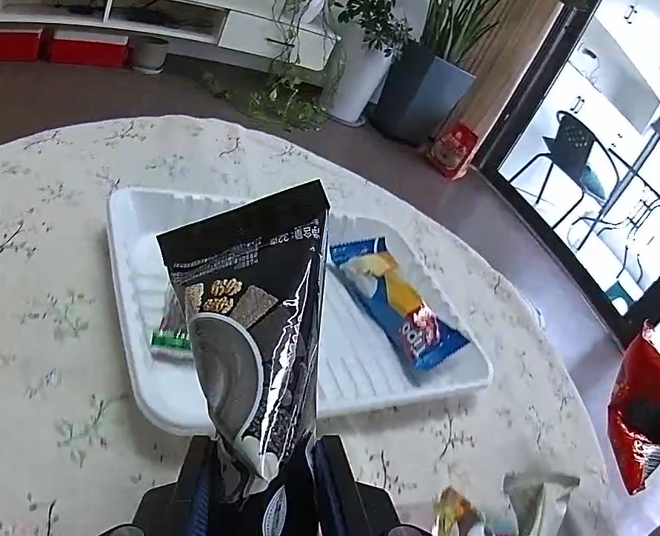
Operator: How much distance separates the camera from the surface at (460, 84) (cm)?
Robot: 226.6
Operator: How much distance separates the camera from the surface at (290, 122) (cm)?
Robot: 194.9
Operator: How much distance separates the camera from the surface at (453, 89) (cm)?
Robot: 227.5
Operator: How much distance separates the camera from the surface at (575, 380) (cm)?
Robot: 156.0
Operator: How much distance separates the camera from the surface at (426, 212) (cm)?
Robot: 191.2
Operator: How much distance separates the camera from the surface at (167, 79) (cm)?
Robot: 184.3
